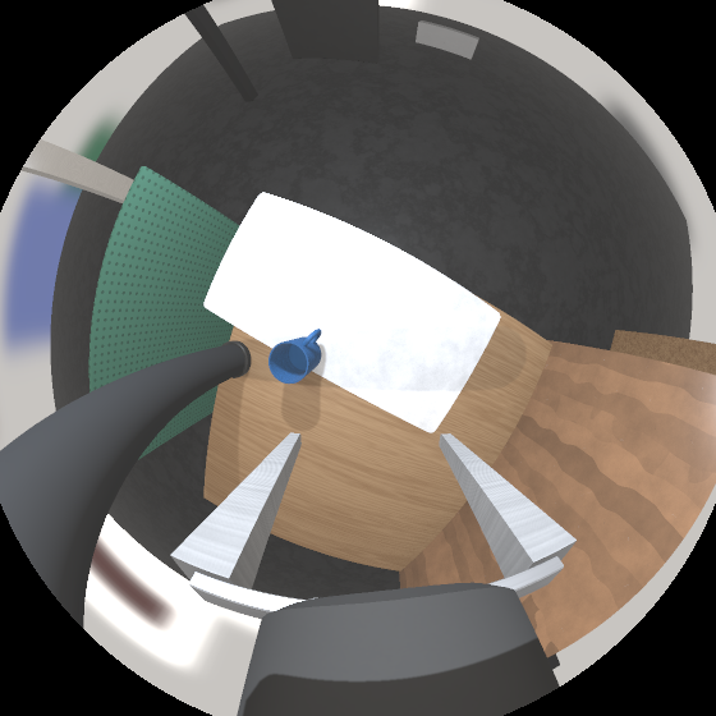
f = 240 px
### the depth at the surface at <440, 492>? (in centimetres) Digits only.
56.7

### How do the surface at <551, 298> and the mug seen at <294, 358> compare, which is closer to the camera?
mug seen at <294, 358>

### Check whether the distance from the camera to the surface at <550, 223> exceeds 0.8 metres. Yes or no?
yes

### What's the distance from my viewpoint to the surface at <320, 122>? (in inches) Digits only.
40.0

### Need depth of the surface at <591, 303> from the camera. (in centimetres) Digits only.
109.5

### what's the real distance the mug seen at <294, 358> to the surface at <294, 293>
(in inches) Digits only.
5.7

